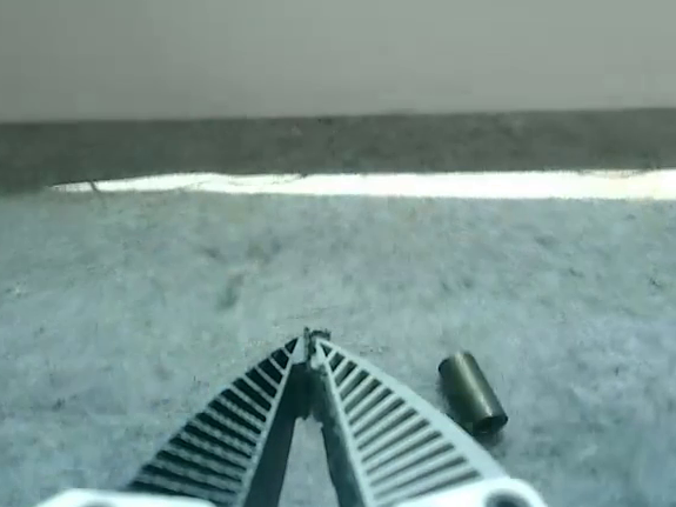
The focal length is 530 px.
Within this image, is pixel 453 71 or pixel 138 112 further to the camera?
pixel 138 112

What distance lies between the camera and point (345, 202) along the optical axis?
361 mm

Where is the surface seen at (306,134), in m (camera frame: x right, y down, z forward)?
(-0.026, -0.098, 0.440)

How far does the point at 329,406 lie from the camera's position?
109mm

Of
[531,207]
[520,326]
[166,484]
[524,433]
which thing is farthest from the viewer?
[531,207]

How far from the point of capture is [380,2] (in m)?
0.407

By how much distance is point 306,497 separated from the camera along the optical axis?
0.678ft

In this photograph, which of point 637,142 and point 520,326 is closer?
point 520,326

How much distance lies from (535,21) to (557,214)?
16.9 centimetres

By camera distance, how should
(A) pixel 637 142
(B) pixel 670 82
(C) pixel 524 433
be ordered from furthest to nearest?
(B) pixel 670 82, (A) pixel 637 142, (C) pixel 524 433

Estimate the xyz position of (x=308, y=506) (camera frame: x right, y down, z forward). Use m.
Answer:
(-0.011, 0.098, 0.204)

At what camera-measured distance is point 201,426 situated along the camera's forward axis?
0.097m

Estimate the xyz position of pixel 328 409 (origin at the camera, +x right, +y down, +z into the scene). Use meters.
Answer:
(-0.002, 0.032, 0.109)

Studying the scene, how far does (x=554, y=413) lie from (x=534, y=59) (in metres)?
0.308

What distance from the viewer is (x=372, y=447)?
0.308 ft

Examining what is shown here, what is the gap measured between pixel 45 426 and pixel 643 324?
0.949 feet

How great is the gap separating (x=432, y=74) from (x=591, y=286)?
0.763 feet

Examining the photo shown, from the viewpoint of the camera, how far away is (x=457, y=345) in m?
0.261

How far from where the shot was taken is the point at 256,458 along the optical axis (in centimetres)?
9.1

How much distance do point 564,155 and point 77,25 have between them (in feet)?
1.290

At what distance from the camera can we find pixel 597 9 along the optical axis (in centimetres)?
40.4

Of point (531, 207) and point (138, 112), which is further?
point (138, 112)

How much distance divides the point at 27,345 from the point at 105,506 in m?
0.239
